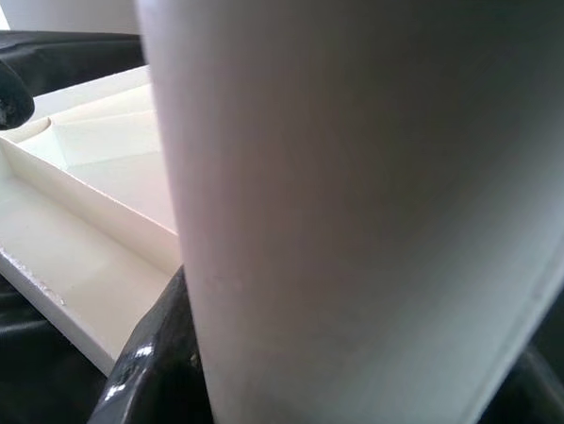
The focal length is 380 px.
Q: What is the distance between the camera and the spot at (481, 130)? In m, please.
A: 0.04
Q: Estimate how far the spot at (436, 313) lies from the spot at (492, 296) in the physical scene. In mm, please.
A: 8
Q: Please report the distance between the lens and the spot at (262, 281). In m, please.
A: 0.05
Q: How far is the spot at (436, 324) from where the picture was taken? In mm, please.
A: 54
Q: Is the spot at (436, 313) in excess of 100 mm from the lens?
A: no
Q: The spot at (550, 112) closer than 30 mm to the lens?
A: no
